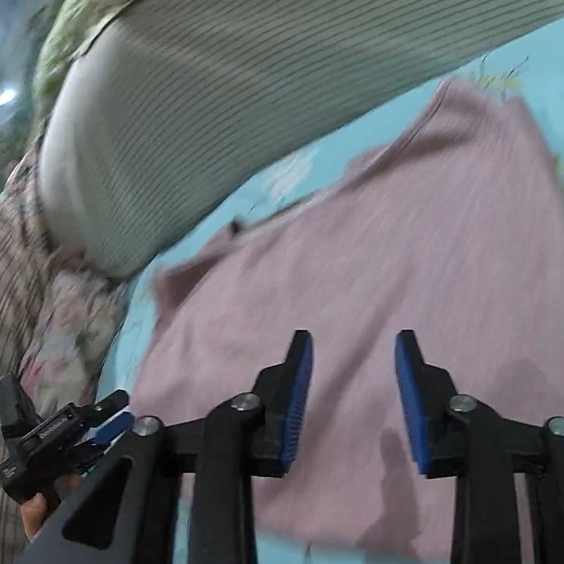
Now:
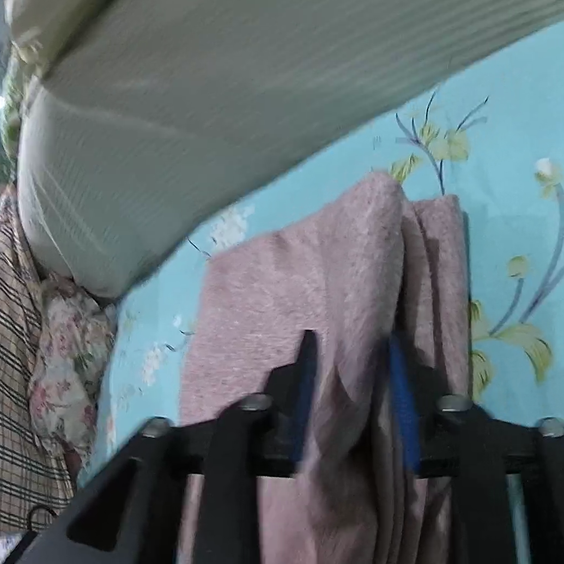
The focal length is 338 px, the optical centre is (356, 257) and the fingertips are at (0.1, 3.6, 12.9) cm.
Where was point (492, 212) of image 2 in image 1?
[550, 110]
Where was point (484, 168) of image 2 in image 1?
[536, 91]
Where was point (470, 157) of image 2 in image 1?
[523, 87]
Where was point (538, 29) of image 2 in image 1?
[554, 20]
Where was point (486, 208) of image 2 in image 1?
[545, 108]
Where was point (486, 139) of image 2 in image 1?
[533, 77]
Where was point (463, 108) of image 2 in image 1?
[510, 64]
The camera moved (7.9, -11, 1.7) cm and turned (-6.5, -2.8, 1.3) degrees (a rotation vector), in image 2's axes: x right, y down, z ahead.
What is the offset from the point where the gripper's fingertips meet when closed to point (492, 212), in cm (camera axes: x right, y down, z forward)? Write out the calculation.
Same point in image 1: (550, 110)
Lens distortion: too large to triangulate
Depth by eye ≈ 16.3 cm
Right of the camera ≈ 7.0 cm
Down from the camera ≈ -2.3 cm
Offset = (right, down, depth) - fingertips = (7.0, -2.3, 16.3) - (0.1, 3.6, 12.9) = (6.9, -5.9, 3.4) cm
If I closed now, would that point be between the fingertips? no
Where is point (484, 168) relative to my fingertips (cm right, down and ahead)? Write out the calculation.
Same point in image 1: (536, 91)
Lens distortion: too large to triangulate
Depth by eye ≈ 17.8 cm
Right of the camera ≈ 7.3 cm
Down from the camera ≈ -5.1 cm
Offset = (right, down, depth) - fingertips = (7.3, -5.1, 17.8) - (0.1, 3.6, 12.9) = (7.2, -8.7, 4.9) cm
If I closed now, would that point be between the fingertips? no
